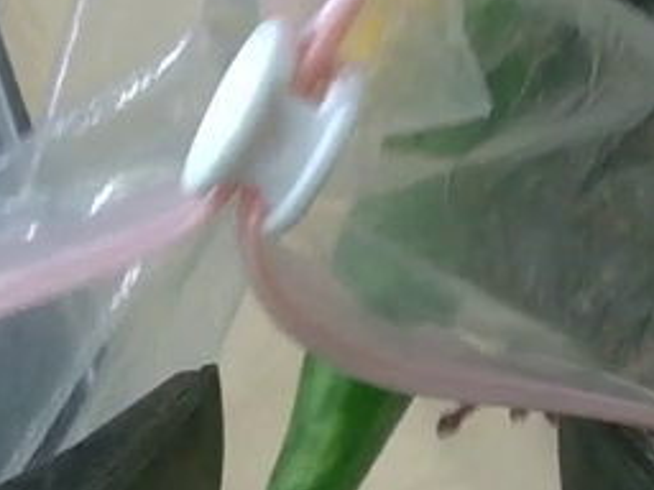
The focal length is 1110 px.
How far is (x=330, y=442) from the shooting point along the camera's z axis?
20.1 centimetres

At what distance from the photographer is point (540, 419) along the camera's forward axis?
0.320 metres

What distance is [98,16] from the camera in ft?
1.649

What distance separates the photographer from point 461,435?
1.131 ft
